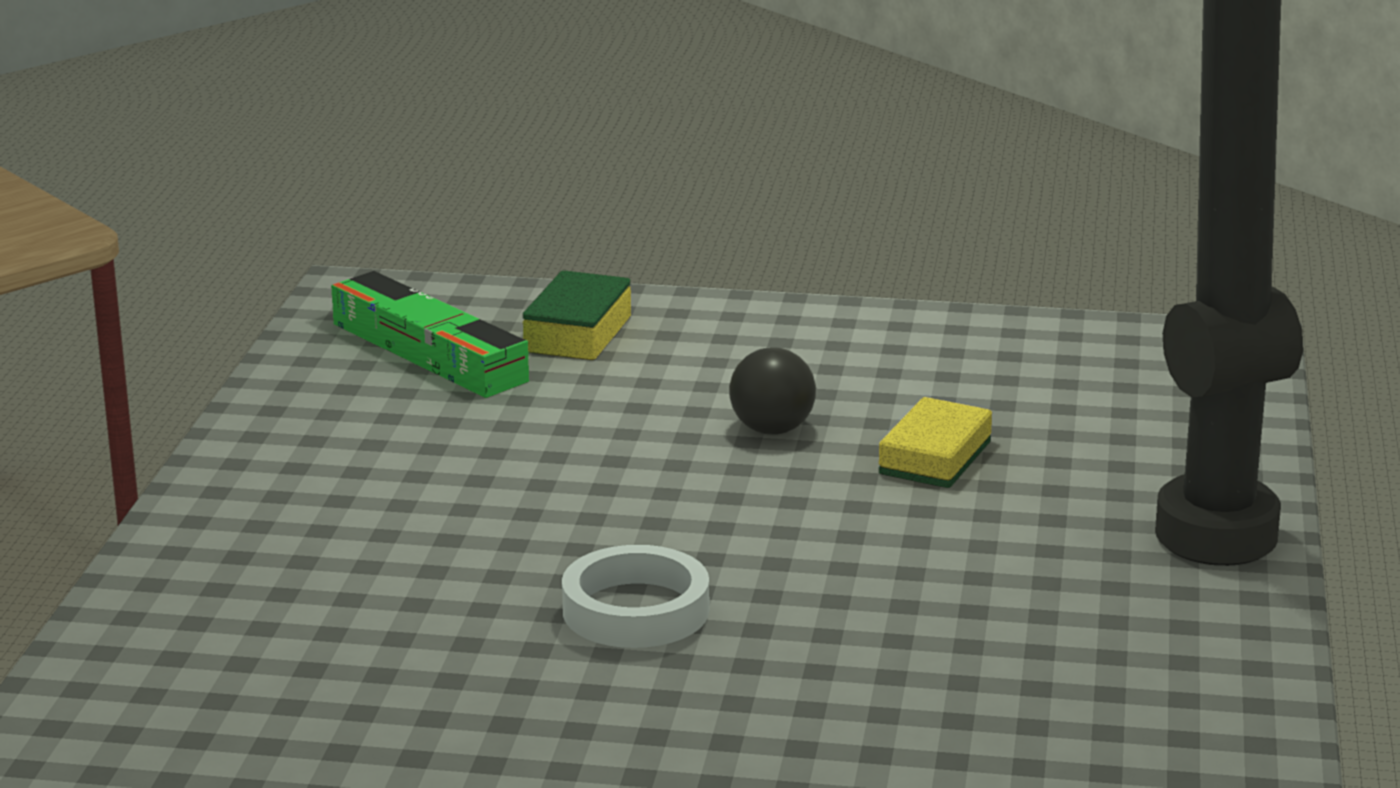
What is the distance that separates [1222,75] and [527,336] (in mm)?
674

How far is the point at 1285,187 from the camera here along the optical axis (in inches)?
181.53

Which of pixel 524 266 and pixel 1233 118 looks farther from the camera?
pixel 524 266

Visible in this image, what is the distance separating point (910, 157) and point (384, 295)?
2553mm

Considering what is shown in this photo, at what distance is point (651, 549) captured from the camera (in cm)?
192.0

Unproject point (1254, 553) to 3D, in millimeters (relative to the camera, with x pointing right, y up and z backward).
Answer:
(386, -111, -1941)

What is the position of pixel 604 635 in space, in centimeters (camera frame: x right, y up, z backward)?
(-6.3, -16.0, -184.7)

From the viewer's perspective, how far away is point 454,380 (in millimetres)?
2222

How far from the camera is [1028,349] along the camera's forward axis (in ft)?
7.47

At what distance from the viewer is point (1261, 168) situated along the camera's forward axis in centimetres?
184.8

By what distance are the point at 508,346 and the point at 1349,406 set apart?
76.97 inches

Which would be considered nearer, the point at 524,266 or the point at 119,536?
the point at 119,536

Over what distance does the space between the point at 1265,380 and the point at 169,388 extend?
2310 millimetres

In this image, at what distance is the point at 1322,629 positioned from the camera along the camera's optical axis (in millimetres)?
1864

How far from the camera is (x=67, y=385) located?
3.93 meters

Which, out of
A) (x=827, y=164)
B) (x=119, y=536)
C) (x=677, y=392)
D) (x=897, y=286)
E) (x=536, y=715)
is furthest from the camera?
(x=827, y=164)

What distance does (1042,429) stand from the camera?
7.030 feet

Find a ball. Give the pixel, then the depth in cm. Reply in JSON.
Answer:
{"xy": [772, 390], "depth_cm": 209.6}
